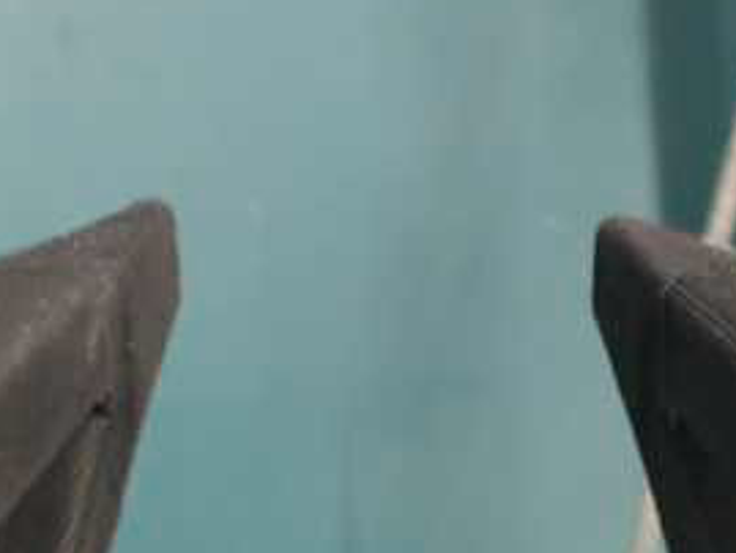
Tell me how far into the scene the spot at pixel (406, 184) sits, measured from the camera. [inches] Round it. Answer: Around 11 inches.
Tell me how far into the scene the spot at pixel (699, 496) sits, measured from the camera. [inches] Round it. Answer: Around 6 inches.
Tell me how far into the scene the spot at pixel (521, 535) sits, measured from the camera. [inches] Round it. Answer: Around 10 inches.
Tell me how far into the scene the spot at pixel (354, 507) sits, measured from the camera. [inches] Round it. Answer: Around 10 inches.
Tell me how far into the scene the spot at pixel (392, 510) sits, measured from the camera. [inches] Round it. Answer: Around 10 inches.
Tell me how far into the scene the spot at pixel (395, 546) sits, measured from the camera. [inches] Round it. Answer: Around 10 inches.
